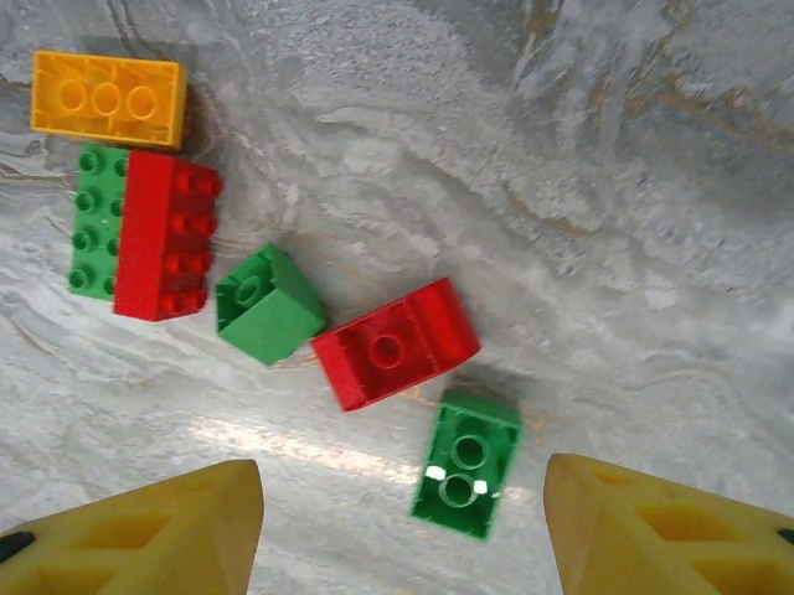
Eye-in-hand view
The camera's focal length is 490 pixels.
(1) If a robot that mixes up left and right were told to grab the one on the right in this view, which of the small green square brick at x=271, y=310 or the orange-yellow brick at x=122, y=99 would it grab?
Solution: The orange-yellow brick.
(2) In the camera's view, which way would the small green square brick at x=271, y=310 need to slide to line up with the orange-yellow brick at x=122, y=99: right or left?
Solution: Left.
